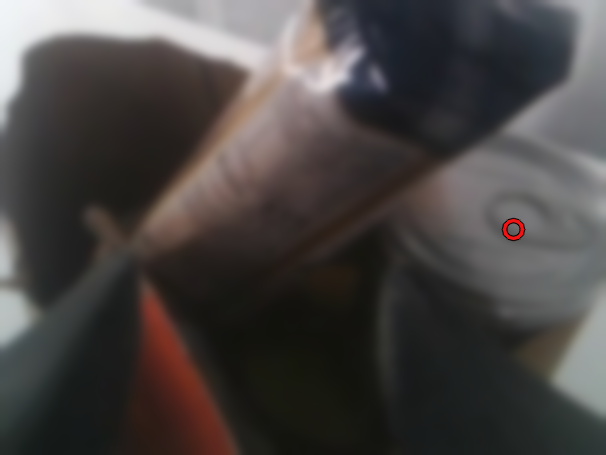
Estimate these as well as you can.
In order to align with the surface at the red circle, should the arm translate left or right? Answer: right
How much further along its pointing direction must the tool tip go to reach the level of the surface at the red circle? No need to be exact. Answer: 75 millimeters
